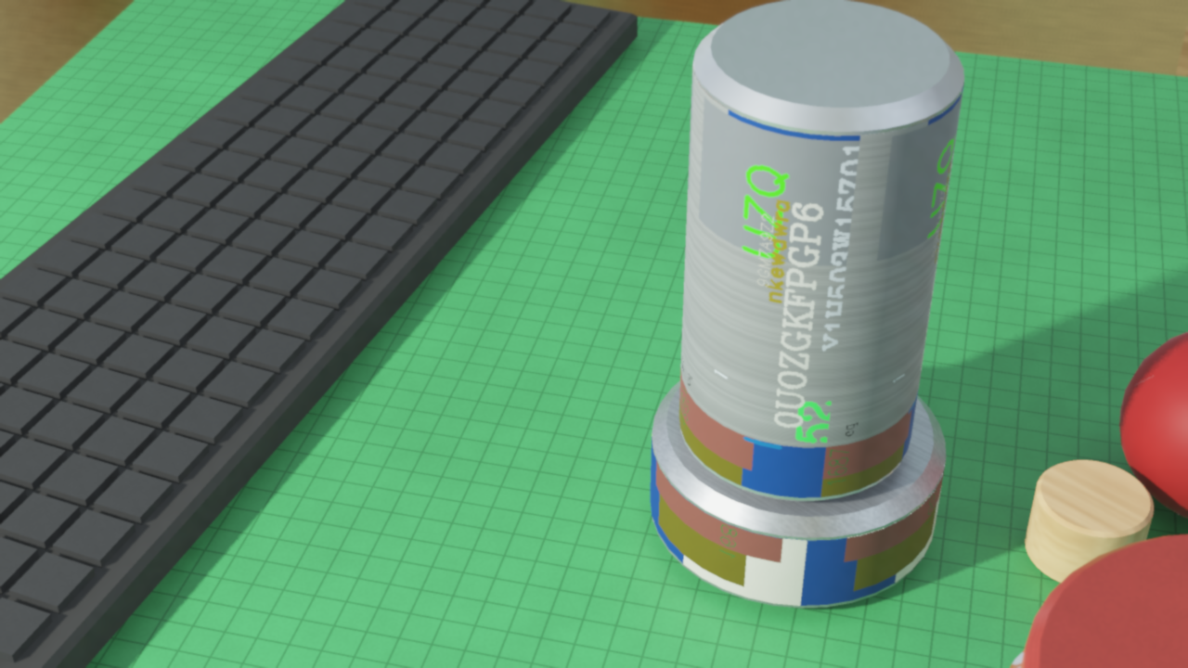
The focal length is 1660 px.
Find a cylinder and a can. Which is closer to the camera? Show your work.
Cylinder: pixel (1084, 515), depth ≈ 46.7 cm
Can: pixel (812, 242), depth ≈ 39.8 cm
Depths: 39.8 < 46.7
Closer to the camera: can
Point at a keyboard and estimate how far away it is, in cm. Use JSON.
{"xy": [250, 286], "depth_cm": 57.1}
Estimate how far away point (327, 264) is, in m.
0.58
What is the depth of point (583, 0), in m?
2.73
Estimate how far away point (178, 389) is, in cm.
52.7
